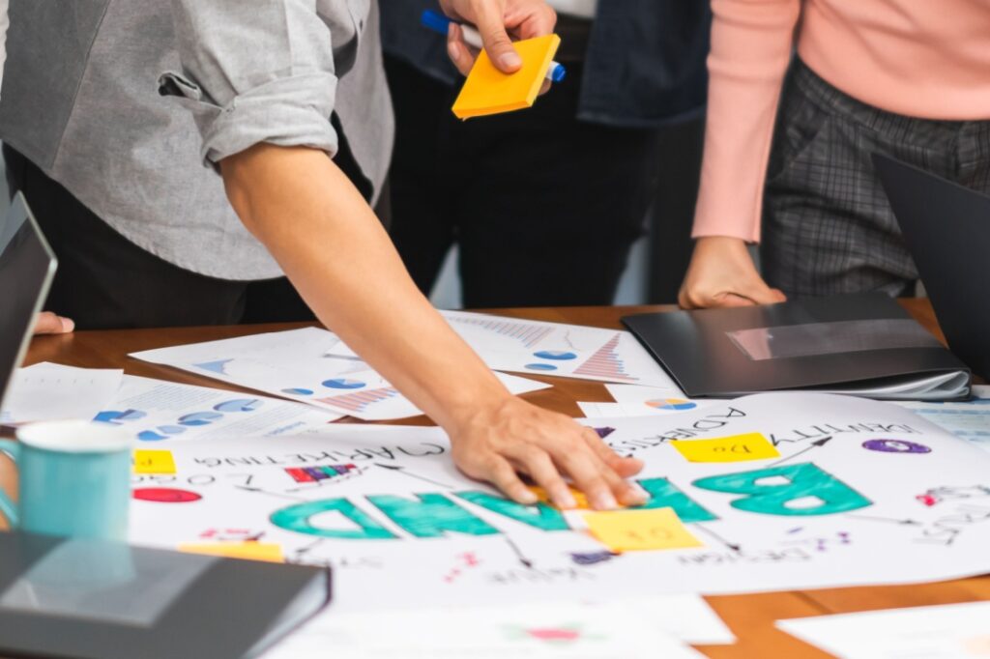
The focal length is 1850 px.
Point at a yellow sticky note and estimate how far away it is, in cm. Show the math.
Location: (641, 530)
Edges: (585, 522), (703, 544)
Span in the image = √((703 − 585)² + (544 − 522)²) = 120 px
Physical span ≈ 7.0 cm
Distance = focal length × physical span ÷ span in the image = 1850 × 7.0 ÷ 120 = 107.9 cm
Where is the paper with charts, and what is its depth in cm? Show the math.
Location: (303, 372)
Edges: (133, 355), (546, 386)
Span in the image = √((546 − 133)² + (386 − 355)²) = 414 px
Physical span ≈ 30.0 cm
Distance = focal length × physical span ÷ span in the image = 1850 × 30.0 ÷ 414 = 134.1 cm
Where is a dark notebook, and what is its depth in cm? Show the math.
Location: (804, 349)
Edges: (626, 326), (967, 370)
Span in the image = √((967 − 626)² + (370 − 326)²) = 344 px
Physical span ≈ 25.6 cm
Distance = focal length × physical span ÷ span in the image = 1850 × 25.6 ÷ 344 = 137.7 cm
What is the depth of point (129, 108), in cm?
136.6
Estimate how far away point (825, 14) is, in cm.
155.1
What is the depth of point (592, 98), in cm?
174.9
